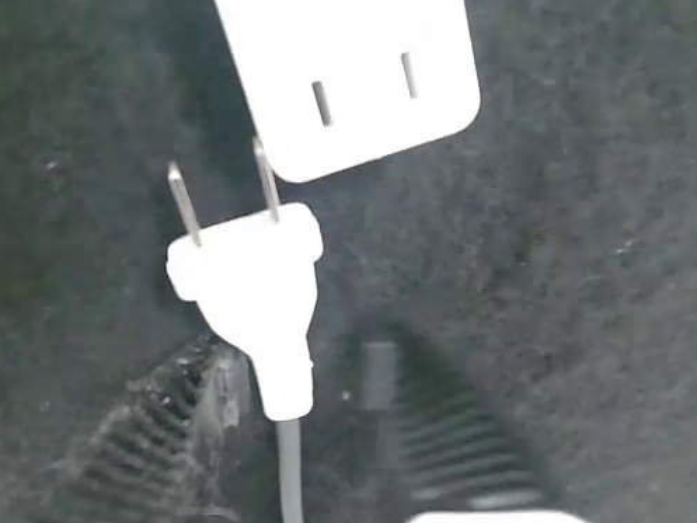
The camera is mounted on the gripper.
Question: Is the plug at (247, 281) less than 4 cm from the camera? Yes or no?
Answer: No.

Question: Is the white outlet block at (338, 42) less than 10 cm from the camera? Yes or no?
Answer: Yes.

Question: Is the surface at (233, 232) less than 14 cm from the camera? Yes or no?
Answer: Yes.

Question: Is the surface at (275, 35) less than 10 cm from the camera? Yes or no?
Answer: Yes.

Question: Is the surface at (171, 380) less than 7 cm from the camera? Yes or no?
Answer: No.

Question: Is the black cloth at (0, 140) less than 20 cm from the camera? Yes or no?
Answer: Yes.

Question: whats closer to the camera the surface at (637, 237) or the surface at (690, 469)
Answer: surface at (637, 237)

